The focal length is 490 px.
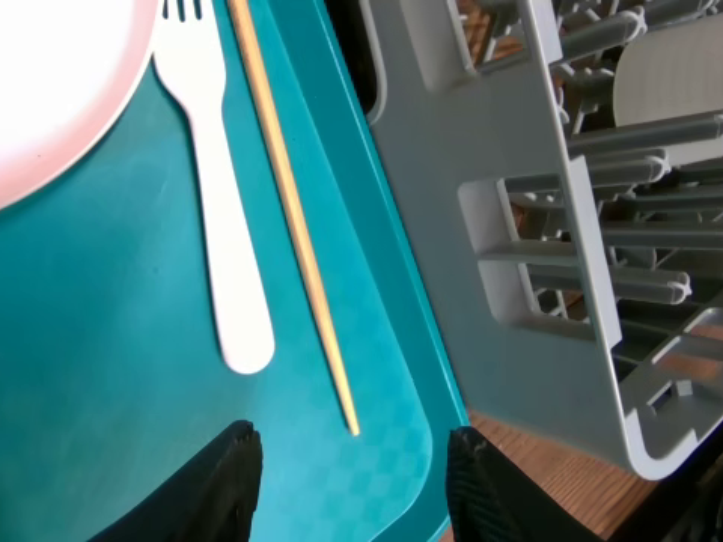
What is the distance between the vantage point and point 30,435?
16.9 centimetres

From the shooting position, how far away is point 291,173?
0.671 ft

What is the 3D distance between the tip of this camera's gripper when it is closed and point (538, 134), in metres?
0.110

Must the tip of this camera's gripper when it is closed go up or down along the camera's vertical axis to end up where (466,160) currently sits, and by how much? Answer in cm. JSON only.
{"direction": "up", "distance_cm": 7.4}

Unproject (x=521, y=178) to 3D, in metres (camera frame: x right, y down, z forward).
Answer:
(0.057, -0.033, 0.174)

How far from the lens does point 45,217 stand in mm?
166

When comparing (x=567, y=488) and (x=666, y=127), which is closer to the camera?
(x=666, y=127)

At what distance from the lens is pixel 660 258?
327 millimetres

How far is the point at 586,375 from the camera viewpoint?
0.178 metres

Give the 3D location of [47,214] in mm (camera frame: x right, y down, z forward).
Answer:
(-108, -19, 166)

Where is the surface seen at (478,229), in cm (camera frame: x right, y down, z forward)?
(4.6, -1.6, 19.3)

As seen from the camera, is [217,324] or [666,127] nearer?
[217,324]

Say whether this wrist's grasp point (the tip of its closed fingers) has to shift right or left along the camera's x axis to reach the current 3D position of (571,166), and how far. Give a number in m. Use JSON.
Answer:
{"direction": "right", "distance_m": 0.066}

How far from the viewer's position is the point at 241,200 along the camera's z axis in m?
0.198

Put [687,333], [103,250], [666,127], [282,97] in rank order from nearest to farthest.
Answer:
1. [103,250]
2. [282,97]
3. [666,127]
4. [687,333]

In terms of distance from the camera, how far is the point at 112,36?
0.525 feet

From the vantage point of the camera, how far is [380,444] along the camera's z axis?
24.5 centimetres

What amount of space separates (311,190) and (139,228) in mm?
72

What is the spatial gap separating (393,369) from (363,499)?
0.066 metres

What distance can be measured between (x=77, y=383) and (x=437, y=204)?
6.01 inches

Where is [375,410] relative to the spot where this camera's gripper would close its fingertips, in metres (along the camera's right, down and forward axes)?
(0.009, 0.035, 0.146)

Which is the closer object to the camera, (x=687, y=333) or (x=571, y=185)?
(x=571, y=185)

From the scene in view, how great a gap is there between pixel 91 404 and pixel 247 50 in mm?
147

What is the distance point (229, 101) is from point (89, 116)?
0.053m

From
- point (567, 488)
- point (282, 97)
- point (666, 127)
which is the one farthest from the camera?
point (567, 488)

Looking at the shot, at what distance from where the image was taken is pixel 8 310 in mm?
163

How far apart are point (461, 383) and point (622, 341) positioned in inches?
3.97
